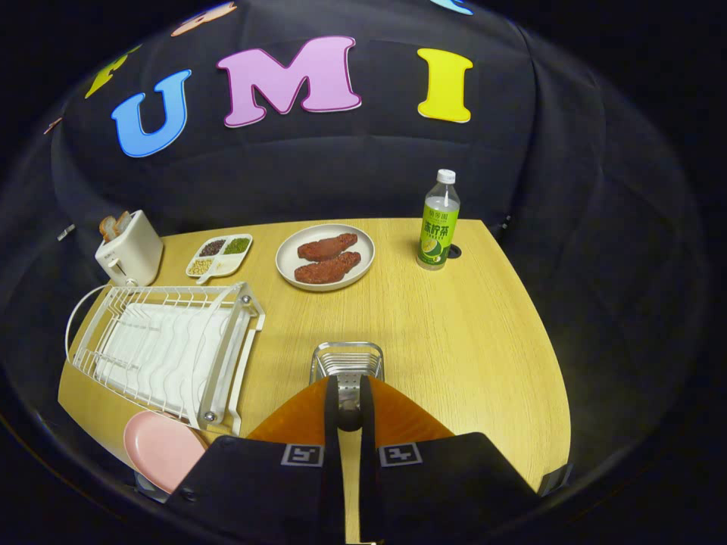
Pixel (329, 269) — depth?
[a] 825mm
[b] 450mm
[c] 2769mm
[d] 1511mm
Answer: [b] 450mm
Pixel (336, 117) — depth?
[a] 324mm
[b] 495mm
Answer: [b] 495mm
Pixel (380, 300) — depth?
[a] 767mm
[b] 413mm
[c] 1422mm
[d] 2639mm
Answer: [b] 413mm
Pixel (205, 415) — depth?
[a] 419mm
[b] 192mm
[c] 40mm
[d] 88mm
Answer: [b] 192mm
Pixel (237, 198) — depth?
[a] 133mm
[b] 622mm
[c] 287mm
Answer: [b] 622mm
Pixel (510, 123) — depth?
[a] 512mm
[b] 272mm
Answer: [a] 512mm
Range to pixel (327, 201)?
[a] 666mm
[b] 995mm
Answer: [a] 666mm
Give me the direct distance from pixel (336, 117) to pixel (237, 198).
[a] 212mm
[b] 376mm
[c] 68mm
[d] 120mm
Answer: [b] 376mm
